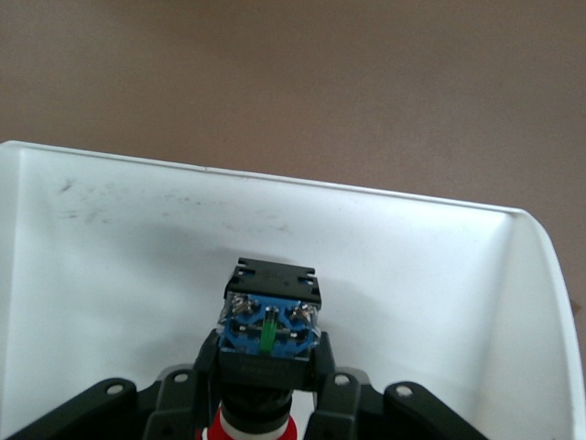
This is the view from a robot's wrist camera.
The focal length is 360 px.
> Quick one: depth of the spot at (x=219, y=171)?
About 17.7 centimeters.
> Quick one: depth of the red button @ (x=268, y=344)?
About 12.4 centimeters.
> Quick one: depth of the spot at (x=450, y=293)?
About 18.3 centimeters.
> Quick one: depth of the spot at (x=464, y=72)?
About 30.0 centimeters.
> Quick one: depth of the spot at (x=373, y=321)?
About 18.7 centimeters.
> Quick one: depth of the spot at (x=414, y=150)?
About 30.8 centimeters.
